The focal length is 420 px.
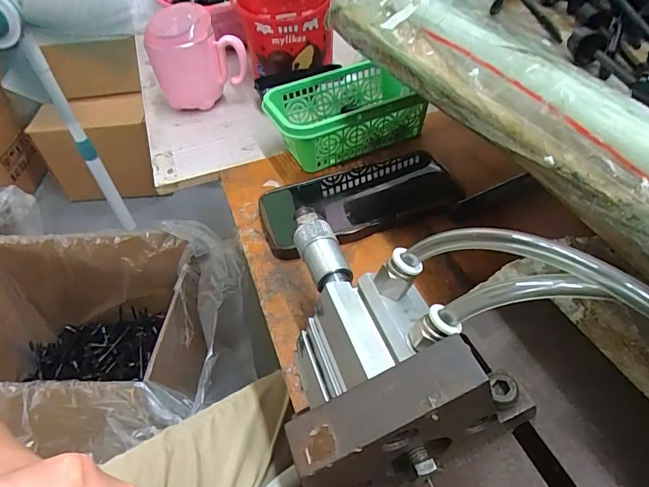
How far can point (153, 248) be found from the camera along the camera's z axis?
2.551 feet

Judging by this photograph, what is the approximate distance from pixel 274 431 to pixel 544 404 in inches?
11.34

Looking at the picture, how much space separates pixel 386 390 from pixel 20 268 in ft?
3.031

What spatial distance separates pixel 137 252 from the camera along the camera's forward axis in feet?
2.582

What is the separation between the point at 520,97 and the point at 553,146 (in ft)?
0.114

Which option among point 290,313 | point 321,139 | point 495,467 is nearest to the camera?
point 495,467

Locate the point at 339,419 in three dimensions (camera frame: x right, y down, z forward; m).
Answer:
(0.005, 0.061, 0.146)

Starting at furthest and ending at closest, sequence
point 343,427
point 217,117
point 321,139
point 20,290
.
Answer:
point 20,290 > point 217,117 > point 321,139 > point 343,427

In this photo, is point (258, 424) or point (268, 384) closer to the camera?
point (258, 424)

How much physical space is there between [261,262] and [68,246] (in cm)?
62.9

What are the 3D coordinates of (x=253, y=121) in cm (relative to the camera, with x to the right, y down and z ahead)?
(-8.3, -14.2, 49.2)

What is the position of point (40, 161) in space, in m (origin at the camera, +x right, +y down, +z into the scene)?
(-1.060, -0.308, 1.576)

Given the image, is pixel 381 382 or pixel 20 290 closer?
pixel 381 382

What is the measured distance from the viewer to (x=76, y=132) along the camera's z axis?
1.031 metres

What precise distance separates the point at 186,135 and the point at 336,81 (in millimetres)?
187

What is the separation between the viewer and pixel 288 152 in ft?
1.416

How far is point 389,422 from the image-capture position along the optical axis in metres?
0.139

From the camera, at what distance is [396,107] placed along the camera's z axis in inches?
15.11

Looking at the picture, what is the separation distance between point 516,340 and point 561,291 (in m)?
0.069

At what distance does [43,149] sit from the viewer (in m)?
1.538

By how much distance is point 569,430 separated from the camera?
0.585 ft

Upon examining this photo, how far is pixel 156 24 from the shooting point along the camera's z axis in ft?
1.596

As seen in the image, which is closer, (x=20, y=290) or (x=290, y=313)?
(x=290, y=313)
